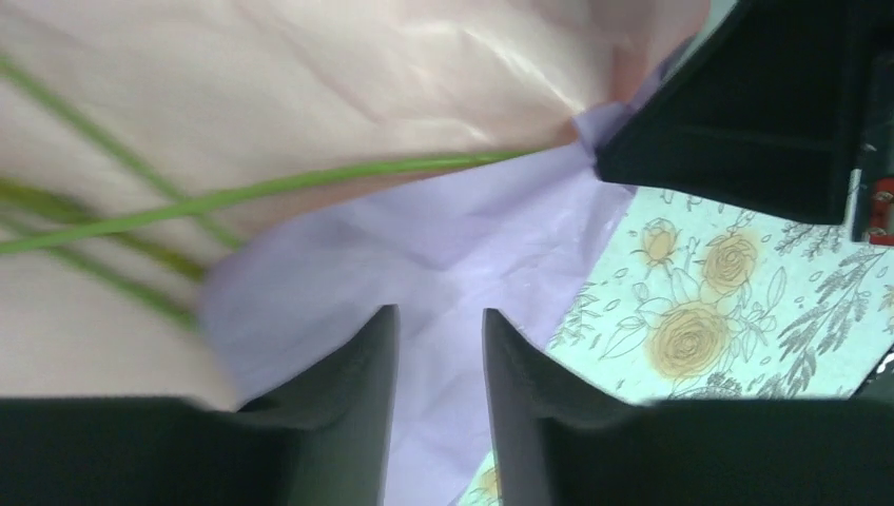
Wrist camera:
To bring the tool in line with the paper at column 734, row 306, nudge it right.
The along-axis distance from the fingertips to the paper at column 734, row 306 works out to 0.04 m.
